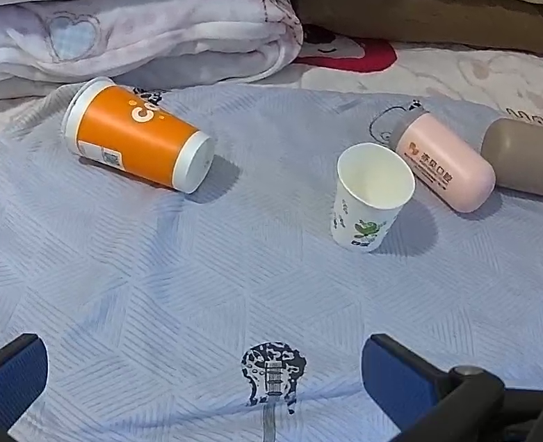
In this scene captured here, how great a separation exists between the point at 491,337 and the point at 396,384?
0.358m

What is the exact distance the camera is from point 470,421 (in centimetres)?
8.1

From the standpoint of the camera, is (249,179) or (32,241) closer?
(32,241)

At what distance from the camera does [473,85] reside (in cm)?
70.6

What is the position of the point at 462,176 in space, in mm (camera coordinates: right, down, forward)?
(191, -43, 490)

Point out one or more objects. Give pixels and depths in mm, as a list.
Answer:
- orange cup (138, 133): 463 mm
- pink cup (447, 161): 498 mm

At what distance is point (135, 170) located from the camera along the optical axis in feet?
1.580

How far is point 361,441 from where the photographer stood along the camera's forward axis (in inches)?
14.40

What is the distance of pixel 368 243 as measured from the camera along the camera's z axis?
18.28 inches

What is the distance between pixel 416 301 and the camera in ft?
1.482

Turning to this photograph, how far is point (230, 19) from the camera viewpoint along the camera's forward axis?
56.0 centimetres

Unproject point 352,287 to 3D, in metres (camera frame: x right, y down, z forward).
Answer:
(0.072, 0.058, 0.455)

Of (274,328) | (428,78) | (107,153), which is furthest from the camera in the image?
(428,78)

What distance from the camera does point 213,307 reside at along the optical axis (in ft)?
1.404

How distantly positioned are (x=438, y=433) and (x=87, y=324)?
37.2 centimetres

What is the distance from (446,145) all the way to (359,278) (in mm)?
165

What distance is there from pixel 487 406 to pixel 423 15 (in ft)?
2.381

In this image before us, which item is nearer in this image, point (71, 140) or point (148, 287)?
point (148, 287)
